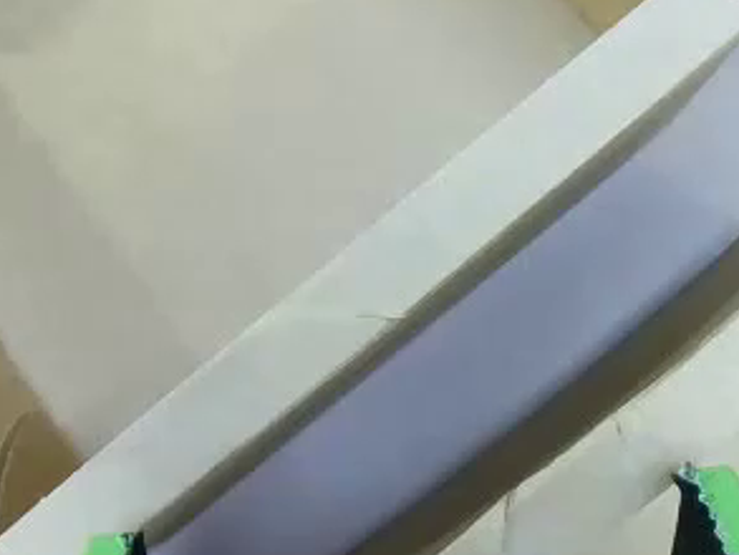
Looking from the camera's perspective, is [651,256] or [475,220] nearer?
[475,220]

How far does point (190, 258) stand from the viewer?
250mm

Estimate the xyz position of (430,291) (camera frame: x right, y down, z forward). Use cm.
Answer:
(1.0, 0.2, 15.1)

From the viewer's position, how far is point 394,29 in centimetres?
24.6

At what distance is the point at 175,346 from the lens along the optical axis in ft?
0.816

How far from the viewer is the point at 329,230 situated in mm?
246

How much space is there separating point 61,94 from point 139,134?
1.14 inches

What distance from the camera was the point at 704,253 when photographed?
23.3 cm

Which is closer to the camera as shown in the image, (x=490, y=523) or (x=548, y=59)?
(x=490, y=523)

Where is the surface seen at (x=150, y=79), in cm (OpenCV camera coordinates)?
(-6.3, -5.7, 25.4)

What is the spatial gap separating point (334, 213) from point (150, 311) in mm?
58

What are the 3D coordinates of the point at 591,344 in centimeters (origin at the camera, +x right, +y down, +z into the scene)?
(5.8, 1.7, 23.5)

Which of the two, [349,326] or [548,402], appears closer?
[349,326]

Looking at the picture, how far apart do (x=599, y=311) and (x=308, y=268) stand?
78 millimetres

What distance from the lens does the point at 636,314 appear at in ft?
0.769

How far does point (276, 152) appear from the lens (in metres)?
0.248

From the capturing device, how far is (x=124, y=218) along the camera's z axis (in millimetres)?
252

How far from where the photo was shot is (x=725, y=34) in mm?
148

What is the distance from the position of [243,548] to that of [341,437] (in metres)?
0.042

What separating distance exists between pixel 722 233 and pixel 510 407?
0.074 meters
